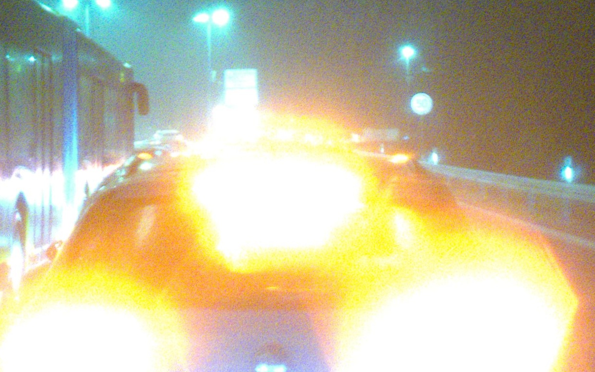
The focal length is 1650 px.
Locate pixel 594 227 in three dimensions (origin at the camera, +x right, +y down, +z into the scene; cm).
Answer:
(550, 76, 3068)

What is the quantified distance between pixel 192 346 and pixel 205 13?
3.11 feet

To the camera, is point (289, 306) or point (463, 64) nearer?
point (289, 306)

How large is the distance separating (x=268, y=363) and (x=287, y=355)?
6 cm

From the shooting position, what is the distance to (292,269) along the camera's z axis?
189 inches

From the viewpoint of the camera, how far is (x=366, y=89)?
4739 millimetres

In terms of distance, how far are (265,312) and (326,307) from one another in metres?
0.18

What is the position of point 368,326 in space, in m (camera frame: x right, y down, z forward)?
(0.20, 0.40, 4.73)

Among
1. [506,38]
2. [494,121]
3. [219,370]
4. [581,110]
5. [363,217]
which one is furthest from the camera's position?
[494,121]

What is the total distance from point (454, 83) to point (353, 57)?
5638cm

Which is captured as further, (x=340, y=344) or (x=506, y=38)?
(x=506, y=38)

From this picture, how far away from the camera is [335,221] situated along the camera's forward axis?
4.98 meters

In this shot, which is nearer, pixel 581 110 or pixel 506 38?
pixel 581 110

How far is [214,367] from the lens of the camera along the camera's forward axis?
471 centimetres

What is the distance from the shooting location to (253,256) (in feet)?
15.7

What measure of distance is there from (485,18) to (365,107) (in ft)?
236

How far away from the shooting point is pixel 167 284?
4821 millimetres

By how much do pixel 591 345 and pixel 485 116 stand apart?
61780mm

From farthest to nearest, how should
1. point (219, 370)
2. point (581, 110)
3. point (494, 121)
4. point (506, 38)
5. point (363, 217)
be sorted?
point (494, 121) > point (506, 38) > point (581, 110) > point (363, 217) > point (219, 370)

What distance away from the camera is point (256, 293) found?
15.9 feet

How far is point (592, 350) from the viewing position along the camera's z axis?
40.6 feet

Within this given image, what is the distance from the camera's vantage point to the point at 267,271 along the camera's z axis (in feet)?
15.6

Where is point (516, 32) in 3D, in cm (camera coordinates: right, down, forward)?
(966, -671, 7296)
